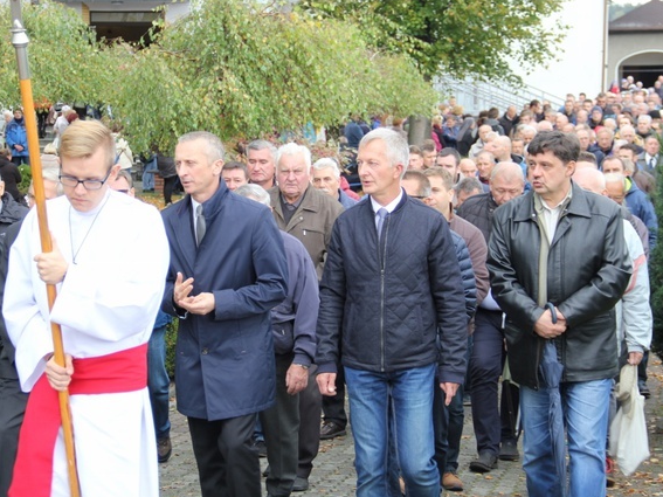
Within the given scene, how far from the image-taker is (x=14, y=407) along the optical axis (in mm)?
5106

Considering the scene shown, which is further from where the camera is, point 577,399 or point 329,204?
point 329,204

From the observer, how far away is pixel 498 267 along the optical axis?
587 cm

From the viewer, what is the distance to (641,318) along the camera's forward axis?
6.59m

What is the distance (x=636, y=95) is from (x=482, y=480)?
2622 cm

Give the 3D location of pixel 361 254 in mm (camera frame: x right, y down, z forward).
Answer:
(148, 29, 5631)

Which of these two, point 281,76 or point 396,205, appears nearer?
point 396,205

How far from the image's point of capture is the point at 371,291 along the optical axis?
5583 mm

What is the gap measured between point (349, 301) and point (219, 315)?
0.66 meters

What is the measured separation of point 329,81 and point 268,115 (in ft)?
3.02

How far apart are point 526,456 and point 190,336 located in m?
1.84

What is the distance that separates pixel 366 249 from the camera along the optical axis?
5.62m

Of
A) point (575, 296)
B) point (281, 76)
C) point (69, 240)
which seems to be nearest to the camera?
point (69, 240)

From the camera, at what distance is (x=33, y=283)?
4.74 m

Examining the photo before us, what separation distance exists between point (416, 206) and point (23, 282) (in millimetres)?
1972

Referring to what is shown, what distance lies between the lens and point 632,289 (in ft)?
21.6

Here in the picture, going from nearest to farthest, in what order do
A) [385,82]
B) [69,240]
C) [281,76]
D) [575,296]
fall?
[69,240] < [575,296] < [281,76] < [385,82]

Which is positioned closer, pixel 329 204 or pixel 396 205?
pixel 396 205

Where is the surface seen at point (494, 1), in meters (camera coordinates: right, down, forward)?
(4.00, -6.08, 28.38)

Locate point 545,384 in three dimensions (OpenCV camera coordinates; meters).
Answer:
(1.06, 0.67, 5.74)

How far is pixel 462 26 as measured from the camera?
93.9 ft

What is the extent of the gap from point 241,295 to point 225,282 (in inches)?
5.9

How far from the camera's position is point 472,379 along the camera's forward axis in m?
7.67
